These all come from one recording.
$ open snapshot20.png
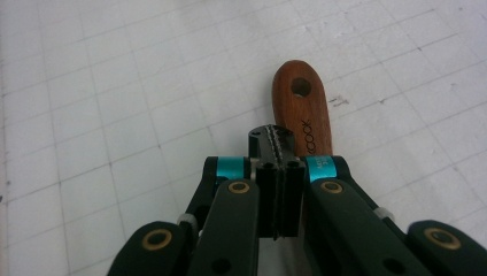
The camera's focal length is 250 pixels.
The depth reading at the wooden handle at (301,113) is 10 centimeters.
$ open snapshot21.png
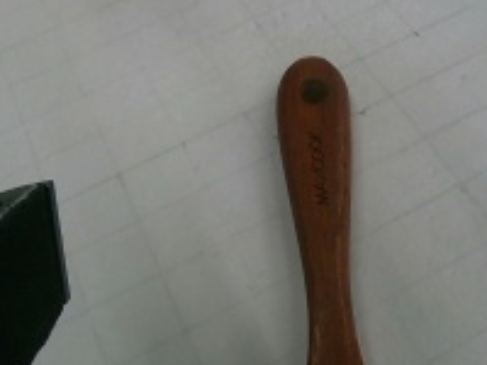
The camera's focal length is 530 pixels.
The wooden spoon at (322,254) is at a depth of 15 centimeters.
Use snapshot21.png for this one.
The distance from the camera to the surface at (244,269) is 16 centimeters.
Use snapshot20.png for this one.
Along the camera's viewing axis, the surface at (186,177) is 11 centimeters out.
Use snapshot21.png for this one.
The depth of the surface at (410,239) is 16 centimeters.
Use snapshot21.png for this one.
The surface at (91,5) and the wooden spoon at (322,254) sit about 15 centimeters from each other.
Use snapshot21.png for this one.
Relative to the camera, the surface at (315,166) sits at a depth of 16 centimeters.
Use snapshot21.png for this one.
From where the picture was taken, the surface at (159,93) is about 19 centimeters away.
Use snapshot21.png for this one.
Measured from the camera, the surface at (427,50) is 19 centimeters away.
